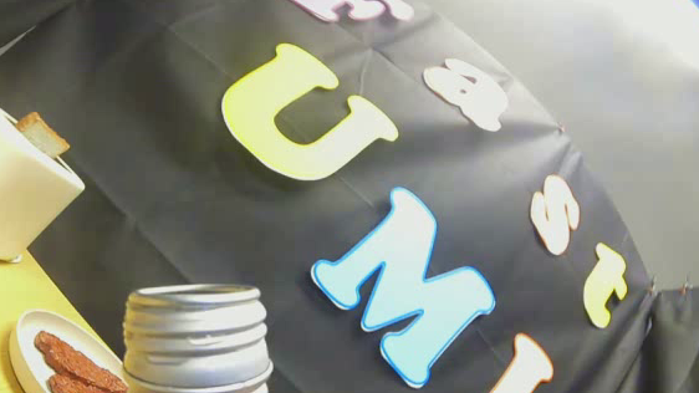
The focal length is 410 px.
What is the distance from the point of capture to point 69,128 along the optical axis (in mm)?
637

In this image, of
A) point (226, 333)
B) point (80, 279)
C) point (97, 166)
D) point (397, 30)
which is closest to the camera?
point (226, 333)

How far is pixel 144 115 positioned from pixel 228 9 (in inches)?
15.95

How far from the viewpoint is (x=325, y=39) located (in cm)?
91.3

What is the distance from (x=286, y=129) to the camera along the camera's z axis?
773 mm

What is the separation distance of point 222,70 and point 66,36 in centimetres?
38.8

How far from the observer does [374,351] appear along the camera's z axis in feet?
2.216

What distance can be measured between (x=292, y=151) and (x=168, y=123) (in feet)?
0.777

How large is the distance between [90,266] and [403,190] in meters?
0.600

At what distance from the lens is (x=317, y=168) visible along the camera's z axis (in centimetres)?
75.9

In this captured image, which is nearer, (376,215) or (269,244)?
(269,244)

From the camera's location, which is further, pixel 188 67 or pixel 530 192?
pixel 530 192

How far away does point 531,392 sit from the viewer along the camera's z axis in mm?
770

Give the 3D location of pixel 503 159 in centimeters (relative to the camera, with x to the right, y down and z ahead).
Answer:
(38.4, -12.2, 96.0)

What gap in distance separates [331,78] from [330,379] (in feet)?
2.236

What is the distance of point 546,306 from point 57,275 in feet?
3.367

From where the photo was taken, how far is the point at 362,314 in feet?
2.267

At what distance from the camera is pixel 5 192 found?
0.950ft

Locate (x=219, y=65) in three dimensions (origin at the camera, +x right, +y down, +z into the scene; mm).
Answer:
(-239, -325, 789)

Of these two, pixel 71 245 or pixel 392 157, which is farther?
pixel 392 157

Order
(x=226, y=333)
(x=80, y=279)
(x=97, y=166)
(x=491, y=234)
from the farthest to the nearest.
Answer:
(x=491, y=234)
(x=97, y=166)
(x=80, y=279)
(x=226, y=333)

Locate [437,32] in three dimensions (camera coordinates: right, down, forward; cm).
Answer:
(29.4, -54.8, 108.0)

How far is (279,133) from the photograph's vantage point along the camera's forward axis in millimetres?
761
